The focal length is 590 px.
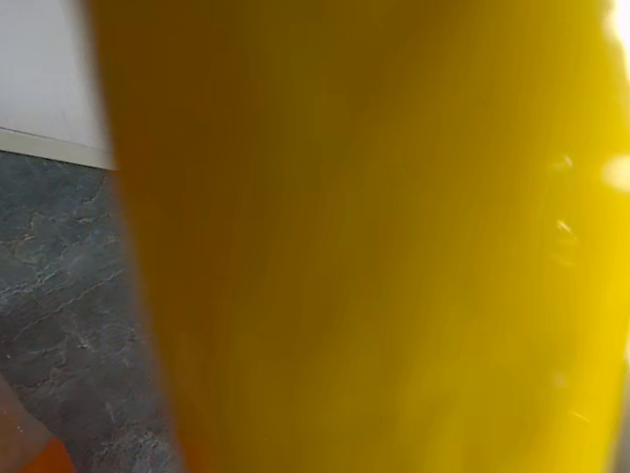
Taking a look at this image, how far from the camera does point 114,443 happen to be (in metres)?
0.36

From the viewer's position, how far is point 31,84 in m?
0.35

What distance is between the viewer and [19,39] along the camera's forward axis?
36.2 centimetres

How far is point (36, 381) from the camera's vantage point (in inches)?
13.51

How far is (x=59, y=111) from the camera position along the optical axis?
14.13 inches

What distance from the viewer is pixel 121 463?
14.03 inches
